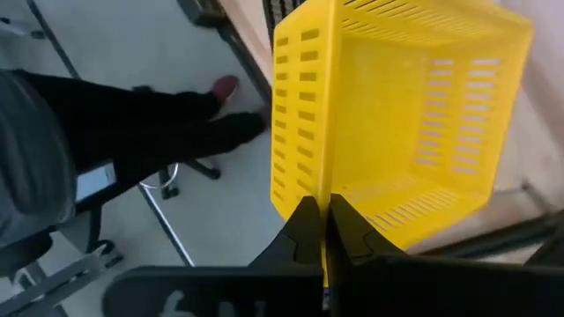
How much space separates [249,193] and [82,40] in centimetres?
136.7

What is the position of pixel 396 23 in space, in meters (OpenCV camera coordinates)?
(0.064, -0.078, 0.161)

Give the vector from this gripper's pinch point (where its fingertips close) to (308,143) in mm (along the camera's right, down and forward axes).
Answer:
(-1, -25, 0)

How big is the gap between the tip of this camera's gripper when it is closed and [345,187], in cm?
9.7

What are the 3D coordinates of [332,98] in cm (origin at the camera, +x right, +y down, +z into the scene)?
(1.7, -2.1, 9.8)

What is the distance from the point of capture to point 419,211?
18.8cm

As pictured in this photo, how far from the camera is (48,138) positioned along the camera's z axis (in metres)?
0.576

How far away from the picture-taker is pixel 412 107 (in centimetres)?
21.7

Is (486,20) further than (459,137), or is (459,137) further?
(459,137)

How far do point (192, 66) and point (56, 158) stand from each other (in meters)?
0.916

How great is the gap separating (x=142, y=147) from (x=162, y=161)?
8.9 cm

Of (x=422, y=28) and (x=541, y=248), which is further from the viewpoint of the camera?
(x=541, y=248)

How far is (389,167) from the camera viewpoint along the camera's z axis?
0.722ft

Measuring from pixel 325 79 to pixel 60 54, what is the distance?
2318 millimetres

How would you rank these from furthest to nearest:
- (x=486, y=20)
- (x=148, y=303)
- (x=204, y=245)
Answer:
(x=204, y=245) → (x=486, y=20) → (x=148, y=303)

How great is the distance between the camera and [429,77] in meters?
0.214

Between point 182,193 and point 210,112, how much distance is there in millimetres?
626

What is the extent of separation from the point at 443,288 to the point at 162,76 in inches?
64.77

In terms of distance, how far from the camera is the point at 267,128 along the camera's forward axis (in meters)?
1.313

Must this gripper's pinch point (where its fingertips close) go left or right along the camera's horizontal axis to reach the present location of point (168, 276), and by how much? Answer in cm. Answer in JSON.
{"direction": "left", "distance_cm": 2.5}

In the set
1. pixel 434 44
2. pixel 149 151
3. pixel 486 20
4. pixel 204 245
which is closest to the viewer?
pixel 486 20

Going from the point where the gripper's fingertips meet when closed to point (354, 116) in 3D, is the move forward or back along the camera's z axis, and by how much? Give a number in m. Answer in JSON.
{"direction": "forward", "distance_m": 0.083}

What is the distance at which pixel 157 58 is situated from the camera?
4.797 ft

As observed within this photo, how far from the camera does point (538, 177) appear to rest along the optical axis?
0.289m

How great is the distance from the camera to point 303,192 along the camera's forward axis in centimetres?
11.4

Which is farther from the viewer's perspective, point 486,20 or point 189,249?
point 189,249

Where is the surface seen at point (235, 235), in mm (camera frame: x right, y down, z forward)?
(-259, 413, 1561)
